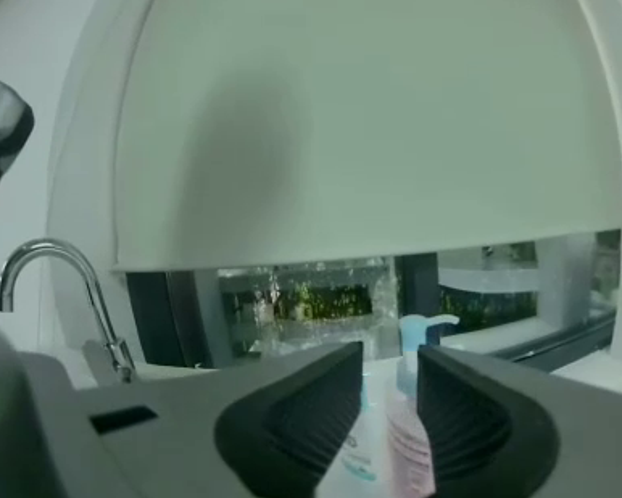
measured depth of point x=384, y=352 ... 665 mm
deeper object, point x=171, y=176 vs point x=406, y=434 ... point x=171, y=176
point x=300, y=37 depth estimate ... 455 mm
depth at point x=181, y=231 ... 546 mm
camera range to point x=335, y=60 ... 449 mm
